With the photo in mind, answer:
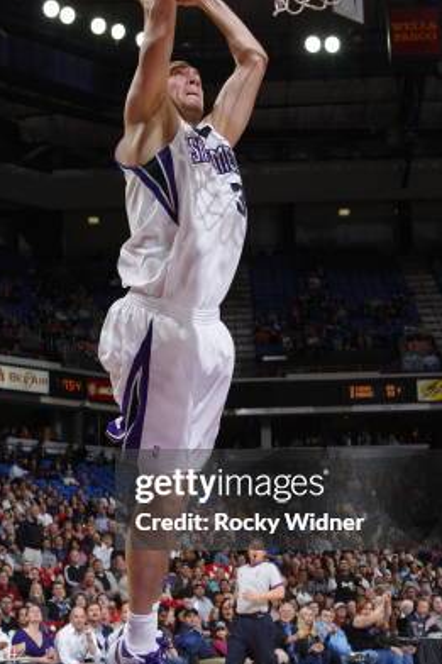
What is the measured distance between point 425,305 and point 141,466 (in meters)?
31.0

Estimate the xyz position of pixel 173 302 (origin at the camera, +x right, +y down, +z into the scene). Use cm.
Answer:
(-12, -7, 316)

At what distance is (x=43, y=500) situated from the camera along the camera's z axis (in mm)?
21609

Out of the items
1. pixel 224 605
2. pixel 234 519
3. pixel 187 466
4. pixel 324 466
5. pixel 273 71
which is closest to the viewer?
pixel 187 466

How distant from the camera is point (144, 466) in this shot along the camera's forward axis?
3.08 m

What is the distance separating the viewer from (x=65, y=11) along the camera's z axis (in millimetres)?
25648

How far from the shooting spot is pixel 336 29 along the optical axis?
87.9 ft

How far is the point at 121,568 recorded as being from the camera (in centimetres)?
1640

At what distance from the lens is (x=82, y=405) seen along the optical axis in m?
30.0

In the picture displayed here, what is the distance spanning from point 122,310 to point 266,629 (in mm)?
9295

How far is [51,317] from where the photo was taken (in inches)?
1220

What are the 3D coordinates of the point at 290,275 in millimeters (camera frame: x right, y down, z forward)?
(1909, -1561, 34760)

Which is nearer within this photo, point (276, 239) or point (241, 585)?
point (241, 585)

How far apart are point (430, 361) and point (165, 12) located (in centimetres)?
2858

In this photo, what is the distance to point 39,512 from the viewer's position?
19.9 metres

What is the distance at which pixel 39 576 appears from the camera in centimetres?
1492

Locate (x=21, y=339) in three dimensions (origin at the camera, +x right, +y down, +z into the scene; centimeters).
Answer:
(-463, 18, 2918)

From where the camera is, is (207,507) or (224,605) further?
(224,605)

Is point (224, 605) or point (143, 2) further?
point (224, 605)

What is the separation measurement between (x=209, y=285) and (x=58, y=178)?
3128 cm

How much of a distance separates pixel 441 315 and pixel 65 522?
16126mm

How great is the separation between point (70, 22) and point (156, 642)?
23762 millimetres

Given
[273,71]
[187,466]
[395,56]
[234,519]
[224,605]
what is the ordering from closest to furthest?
[187,466] < [234,519] < [224,605] < [395,56] < [273,71]
